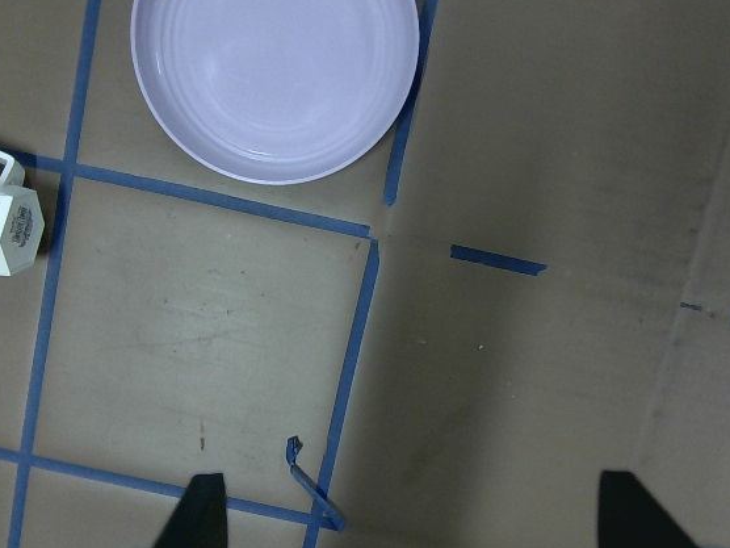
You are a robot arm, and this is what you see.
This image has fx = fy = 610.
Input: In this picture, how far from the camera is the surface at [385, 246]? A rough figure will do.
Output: about 0.46 m
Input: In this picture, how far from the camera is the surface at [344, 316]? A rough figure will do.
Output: about 0.47 m
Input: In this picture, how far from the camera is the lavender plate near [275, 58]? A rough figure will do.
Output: about 0.44 m
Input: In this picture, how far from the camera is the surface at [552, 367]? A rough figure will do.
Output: about 0.48 m
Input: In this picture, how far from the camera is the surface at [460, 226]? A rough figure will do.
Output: about 0.46 m
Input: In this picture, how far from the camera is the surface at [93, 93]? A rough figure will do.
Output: about 0.45 m
